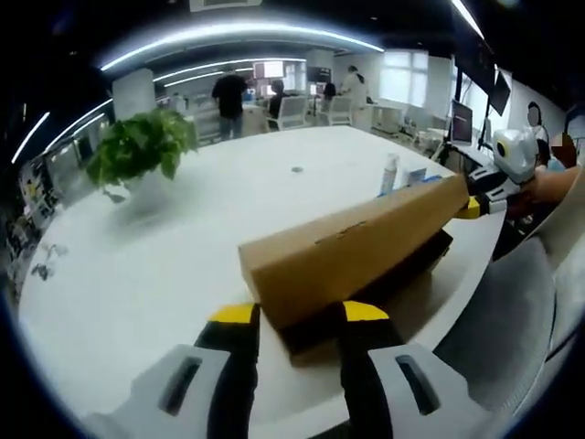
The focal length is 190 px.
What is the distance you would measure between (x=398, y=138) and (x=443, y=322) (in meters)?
4.661

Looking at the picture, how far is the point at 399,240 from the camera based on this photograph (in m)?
0.125

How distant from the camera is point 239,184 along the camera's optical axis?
561mm

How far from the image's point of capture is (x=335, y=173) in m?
0.610

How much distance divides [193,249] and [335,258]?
34.5 centimetres

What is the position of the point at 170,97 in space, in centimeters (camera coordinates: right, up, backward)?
(-352.4, 328.9, -362.0)

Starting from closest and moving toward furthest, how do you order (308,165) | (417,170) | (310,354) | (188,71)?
1. (310,354)
2. (417,170)
3. (308,165)
4. (188,71)

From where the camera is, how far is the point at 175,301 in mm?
254

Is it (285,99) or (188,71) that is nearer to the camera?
(285,99)

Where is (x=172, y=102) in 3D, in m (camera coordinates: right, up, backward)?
(-3.434, 3.103, -3.681)

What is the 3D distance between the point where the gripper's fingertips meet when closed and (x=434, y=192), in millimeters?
157

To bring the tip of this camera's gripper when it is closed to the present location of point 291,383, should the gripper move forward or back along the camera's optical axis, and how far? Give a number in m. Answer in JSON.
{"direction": "forward", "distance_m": 0.048}

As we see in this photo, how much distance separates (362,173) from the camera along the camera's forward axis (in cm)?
61.7

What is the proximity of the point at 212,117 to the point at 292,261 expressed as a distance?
10.704 ft

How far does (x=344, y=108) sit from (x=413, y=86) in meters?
2.497

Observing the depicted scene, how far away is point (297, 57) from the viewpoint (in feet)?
13.644

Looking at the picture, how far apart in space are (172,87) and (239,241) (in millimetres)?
5884

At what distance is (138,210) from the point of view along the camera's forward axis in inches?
18.32

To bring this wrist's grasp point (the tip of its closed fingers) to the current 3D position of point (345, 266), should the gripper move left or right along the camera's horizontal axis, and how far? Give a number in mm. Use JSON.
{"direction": "right", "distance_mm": 29}

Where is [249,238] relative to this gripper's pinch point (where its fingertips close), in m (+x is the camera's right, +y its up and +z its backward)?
(-0.097, 0.010, -0.254)

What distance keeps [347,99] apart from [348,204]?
3304mm

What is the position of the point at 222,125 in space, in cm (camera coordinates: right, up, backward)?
(-115.0, 137.7, -249.7)

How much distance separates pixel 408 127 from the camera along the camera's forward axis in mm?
3854

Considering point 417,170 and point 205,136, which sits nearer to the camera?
point 417,170

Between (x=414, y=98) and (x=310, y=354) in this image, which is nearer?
(x=310, y=354)

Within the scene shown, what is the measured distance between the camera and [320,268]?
0.333 feet

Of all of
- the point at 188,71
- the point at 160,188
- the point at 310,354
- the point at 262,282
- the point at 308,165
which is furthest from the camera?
the point at 188,71
